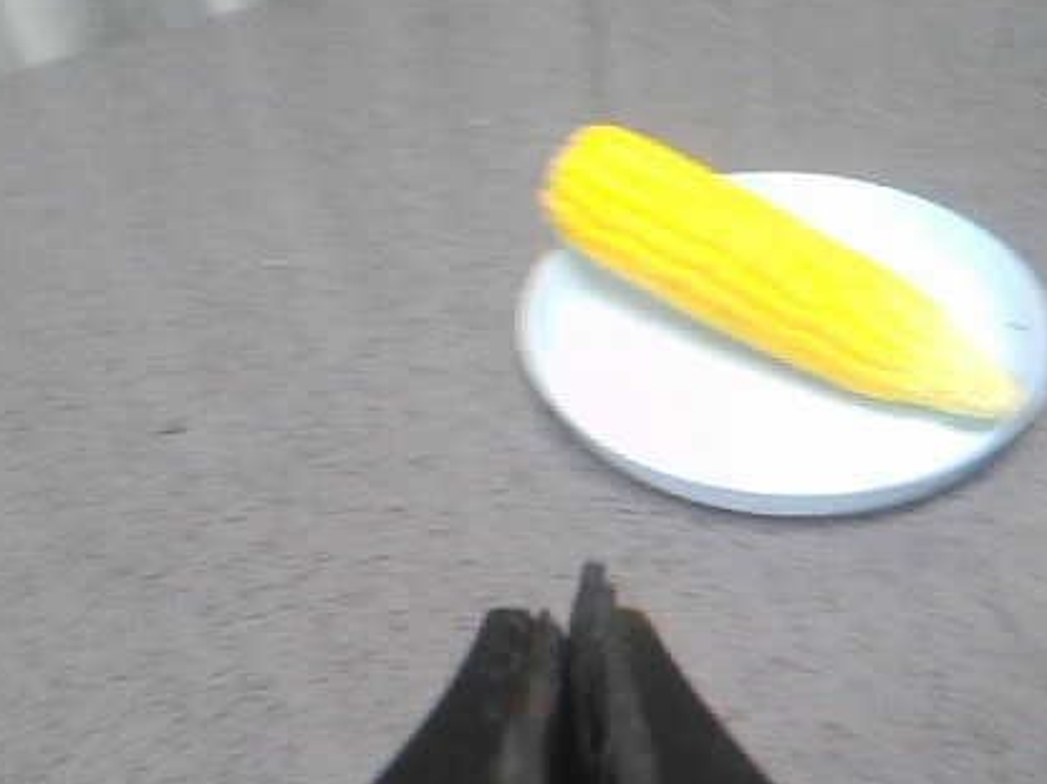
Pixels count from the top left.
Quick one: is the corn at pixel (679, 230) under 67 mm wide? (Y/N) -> Y.
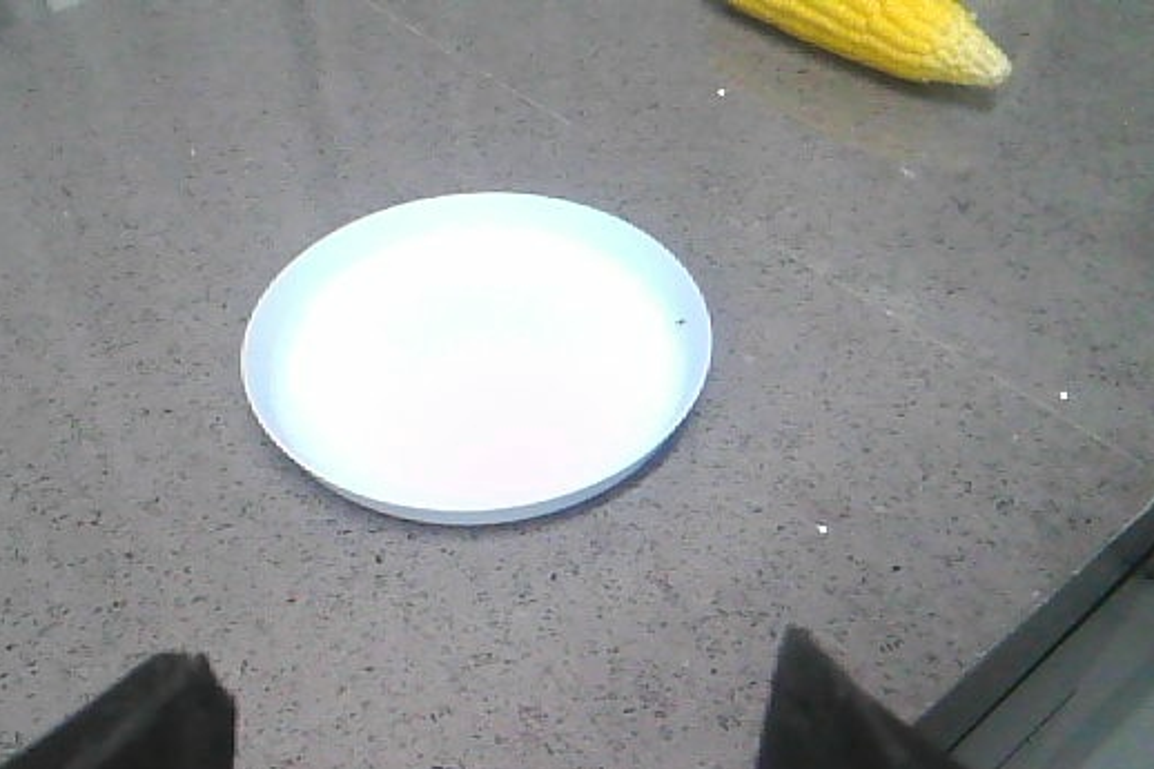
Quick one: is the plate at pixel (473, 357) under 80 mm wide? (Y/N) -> N.
